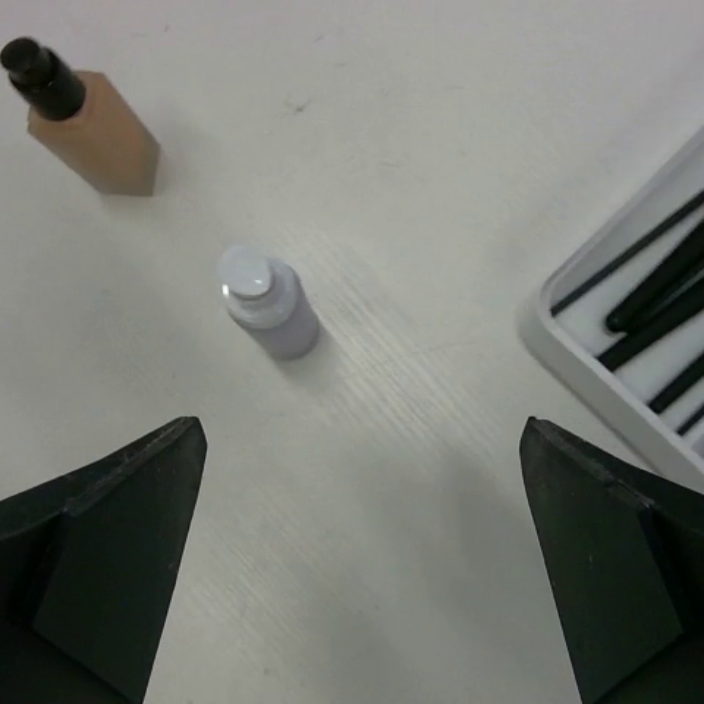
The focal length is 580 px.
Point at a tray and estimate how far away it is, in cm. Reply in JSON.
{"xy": [596, 374], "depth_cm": 24.7}
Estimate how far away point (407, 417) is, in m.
0.285
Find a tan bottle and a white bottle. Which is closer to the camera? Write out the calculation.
Tan bottle: at (94, 135), depth ≈ 25.4 cm
White bottle: at (269, 316), depth ≈ 21.1 cm
Depths: 21.1 < 25.4
Answer: white bottle
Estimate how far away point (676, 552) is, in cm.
7.3
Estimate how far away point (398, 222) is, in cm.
30.1
